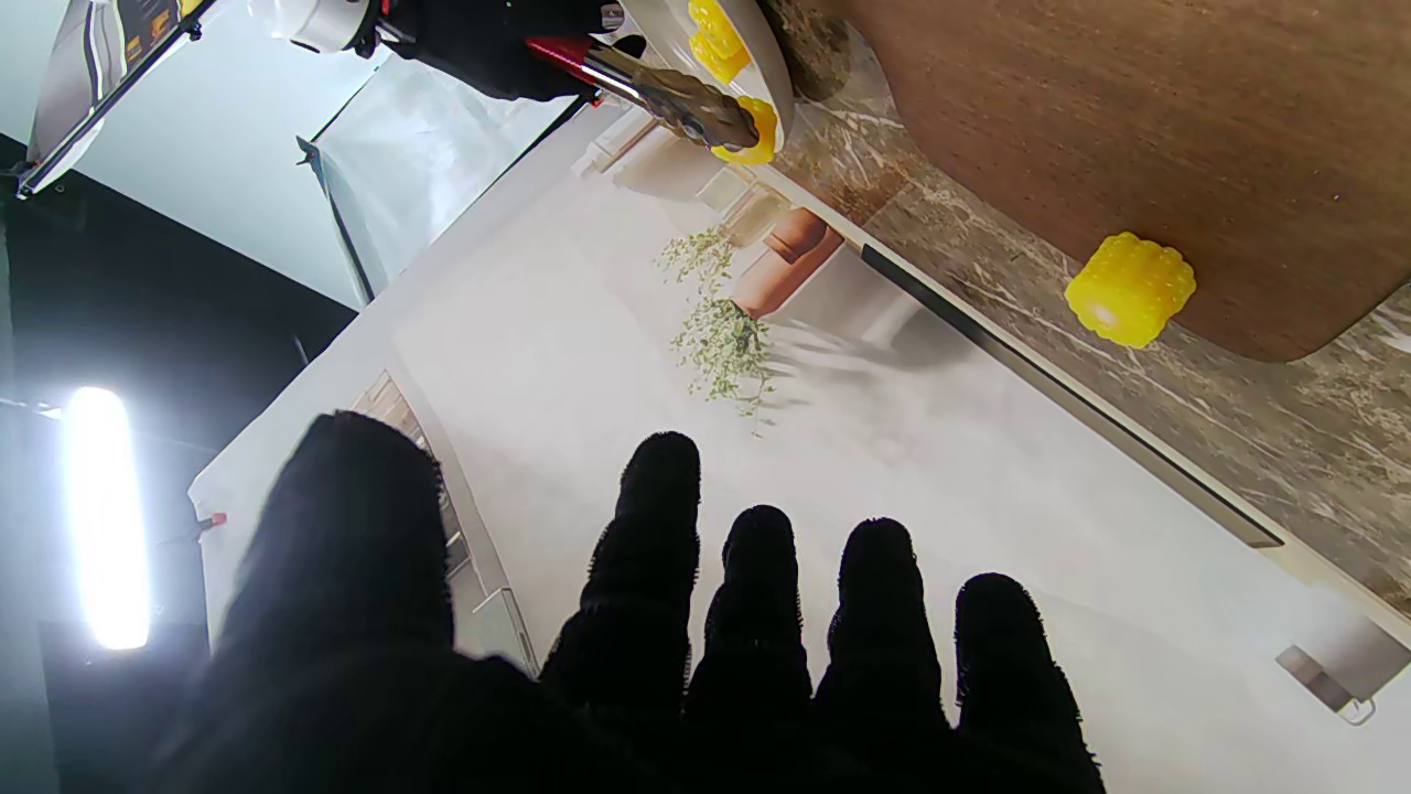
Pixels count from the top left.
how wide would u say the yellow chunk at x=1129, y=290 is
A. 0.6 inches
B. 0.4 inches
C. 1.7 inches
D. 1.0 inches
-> C. 1.7 inches
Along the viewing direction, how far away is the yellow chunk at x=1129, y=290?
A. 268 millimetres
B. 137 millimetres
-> A. 268 millimetres
